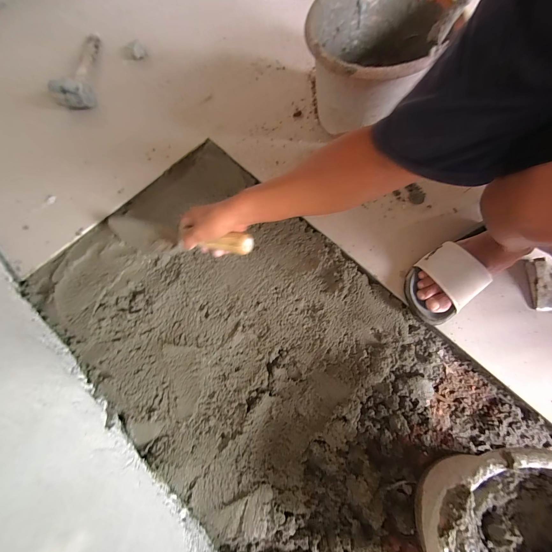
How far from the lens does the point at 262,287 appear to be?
49.8cm

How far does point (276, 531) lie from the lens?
38.8 centimetres

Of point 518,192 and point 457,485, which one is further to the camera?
point 457,485

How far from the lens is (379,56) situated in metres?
0.56

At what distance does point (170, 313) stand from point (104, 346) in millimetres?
138

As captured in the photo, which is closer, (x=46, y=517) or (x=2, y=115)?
(x=46, y=517)

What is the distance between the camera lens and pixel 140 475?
0.37m

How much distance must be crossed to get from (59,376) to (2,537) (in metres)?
0.22

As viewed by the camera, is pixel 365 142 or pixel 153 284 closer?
pixel 365 142

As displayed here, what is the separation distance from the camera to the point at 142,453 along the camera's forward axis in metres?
0.41

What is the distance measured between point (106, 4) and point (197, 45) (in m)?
0.40

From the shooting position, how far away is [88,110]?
64.0 centimetres

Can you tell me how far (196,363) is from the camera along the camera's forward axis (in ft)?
1.48

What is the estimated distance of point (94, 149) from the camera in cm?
59.7

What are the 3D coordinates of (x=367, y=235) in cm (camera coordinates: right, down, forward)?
(19.4, -8.7, 51.8)

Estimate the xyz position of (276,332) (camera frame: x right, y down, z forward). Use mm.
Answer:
(1, 108, 469)

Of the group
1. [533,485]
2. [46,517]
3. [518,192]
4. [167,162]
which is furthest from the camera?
[167,162]

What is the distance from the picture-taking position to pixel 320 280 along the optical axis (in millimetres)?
496

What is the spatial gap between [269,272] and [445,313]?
338mm

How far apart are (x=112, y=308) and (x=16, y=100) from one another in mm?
763

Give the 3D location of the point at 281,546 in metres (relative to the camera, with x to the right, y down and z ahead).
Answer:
(0.008, 0.427, 0.386)

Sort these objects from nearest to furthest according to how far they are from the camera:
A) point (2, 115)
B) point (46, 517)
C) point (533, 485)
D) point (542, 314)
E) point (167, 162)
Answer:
point (46, 517) → point (533, 485) → point (542, 314) → point (167, 162) → point (2, 115)

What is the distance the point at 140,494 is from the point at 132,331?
25.7cm
